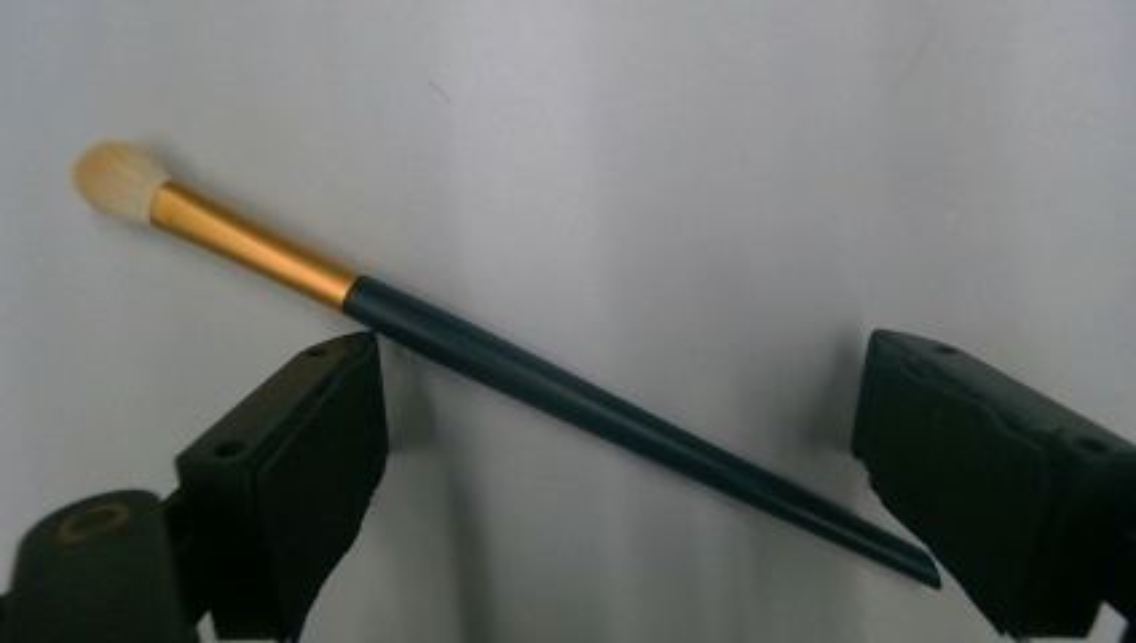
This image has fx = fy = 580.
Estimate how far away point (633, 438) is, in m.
0.097
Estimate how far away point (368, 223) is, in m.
0.099
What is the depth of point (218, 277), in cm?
10.0
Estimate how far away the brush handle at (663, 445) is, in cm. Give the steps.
Actual span ~ 11.2 cm
Opposite edges: (349, 291), (940, 582)
Span in pixels = sqrt((940 - 349)**2 + (582 - 291)**2) = 659 px
Distance from the camera = focal length * actual span / span in pixels = 580 * 11.2 / 659 = 9.9 cm
